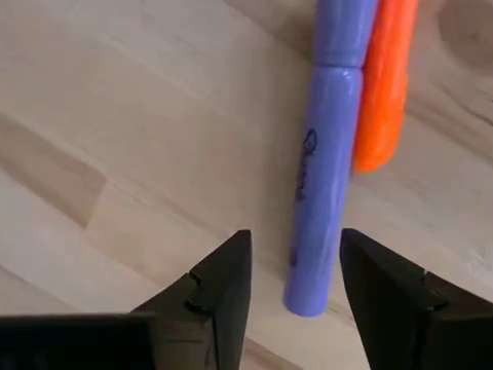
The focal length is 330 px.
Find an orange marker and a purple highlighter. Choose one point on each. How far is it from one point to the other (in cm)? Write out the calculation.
Orange marker: pixel (386, 63), depth ≈ 9.8 cm
Purple highlighter: pixel (345, 15), depth ≈ 9.1 cm
Offset across the image ≈ 1.7 cm
Depth offset = 9.8 − 9.1 = 0.7 cm
Straight-line distance = √(offset across the image² + depth offset²) = √(1.7² + 0.7²) = 1.8 cm
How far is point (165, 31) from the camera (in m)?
0.114
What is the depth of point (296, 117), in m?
0.118
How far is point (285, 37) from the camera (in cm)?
10.9
